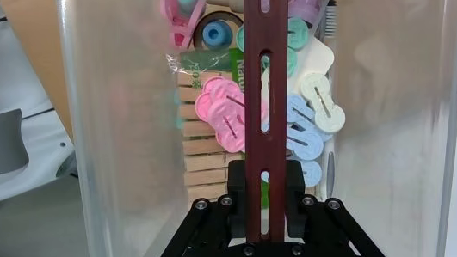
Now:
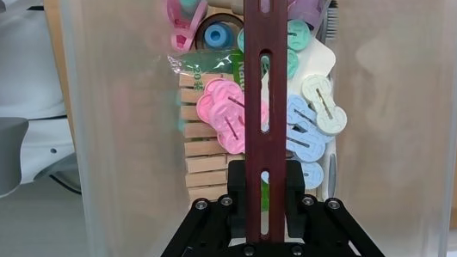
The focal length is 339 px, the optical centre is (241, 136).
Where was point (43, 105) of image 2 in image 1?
[36, 101]
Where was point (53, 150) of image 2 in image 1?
[63, 144]
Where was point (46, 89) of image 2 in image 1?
[33, 87]
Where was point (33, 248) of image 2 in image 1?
[80, 245]
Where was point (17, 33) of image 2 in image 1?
out of view
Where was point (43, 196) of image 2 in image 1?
[75, 197]
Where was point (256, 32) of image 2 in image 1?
on the gripper
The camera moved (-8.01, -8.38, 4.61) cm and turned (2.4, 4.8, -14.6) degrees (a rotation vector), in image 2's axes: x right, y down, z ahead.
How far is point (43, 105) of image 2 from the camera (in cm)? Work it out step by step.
In image 1: (36, 101)
Lens distortion: small
Corrected for the turn = (36, 101) rotated by (-2.4, -4.8, 14.6) degrees = (12, 57)
Shift in y = 57 - 105 = -48 px
Pixels from centre = 57 - 136 = -79 px
Depth = (focal length * move down - pixels from centre * move ahead) / shift = (339 * (-8.38) - (-79) * 4.61) / (-48) = (-2840.82 - (-364.19)) / (-48) = -2476.63 / (-48) = 51.6 cm
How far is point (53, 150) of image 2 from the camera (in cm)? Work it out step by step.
In image 1: (63, 144)
Lens distortion: small
Corrected for the turn = (63, 144) rotated by (-2.4, -4.8, 14.6) degrees = (28, 108)
Shift in y = 108 - 150 = -42 px
Pixels from centre = 108 - 136 = -28 px
Depth = (focal length * move down - pixels from centre * move ahead) / shift = (339 * (-8.38) - (-28) * 4.61) / (-42) = (-2840.82 - (-129.08)) / (-42) = -2711.74 / (-42) = 64.6 cm
